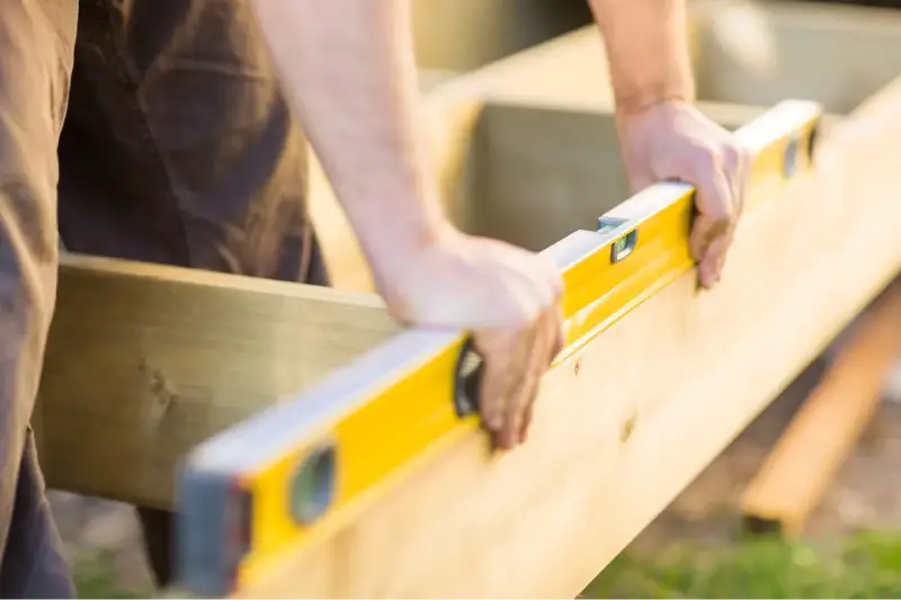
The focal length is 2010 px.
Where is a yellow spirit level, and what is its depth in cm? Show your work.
Position in the image: (427, 385)
Endpoints: (179, 556), (819, 115)
Span in the image = sqrt((819 - 179)^2 + (556 - 115)^2) = 777 px
Actual span: about 48.0 cm
Distance = focal length * actual span / span in the image = 2010 * 48.0 / 777 = 124.2 cm
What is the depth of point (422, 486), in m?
1.315
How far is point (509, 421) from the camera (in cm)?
137.6
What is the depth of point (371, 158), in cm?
134.0
